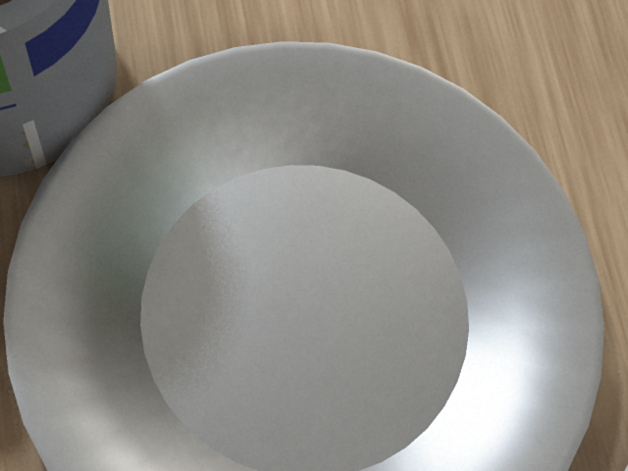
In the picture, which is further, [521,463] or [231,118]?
[231,118]

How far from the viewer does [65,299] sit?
14.17 inches

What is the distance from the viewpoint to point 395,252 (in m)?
0.384

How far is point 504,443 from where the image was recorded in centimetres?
35.5

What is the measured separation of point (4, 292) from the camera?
14.66 inches

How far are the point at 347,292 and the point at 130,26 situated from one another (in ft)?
0.410

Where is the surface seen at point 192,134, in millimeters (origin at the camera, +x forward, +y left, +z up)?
(387, 40, 33)

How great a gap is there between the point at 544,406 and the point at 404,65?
12.3cm

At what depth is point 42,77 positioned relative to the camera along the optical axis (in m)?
0.338

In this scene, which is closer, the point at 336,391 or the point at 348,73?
the point at 336,391

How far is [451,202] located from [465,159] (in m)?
0.015

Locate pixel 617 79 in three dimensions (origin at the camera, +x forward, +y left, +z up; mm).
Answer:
(422, -110, 56)

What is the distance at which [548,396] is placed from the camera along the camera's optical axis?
35.9 cm

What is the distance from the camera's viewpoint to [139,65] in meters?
0.408

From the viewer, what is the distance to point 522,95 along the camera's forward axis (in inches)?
16.37

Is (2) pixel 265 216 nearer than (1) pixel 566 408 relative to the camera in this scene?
No

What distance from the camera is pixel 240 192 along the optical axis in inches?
15.28

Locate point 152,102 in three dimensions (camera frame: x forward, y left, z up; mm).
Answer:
(385, 53, 44)

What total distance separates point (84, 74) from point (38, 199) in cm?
4.2

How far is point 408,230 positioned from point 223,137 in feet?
0.226

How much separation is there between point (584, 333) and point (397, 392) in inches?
2.41
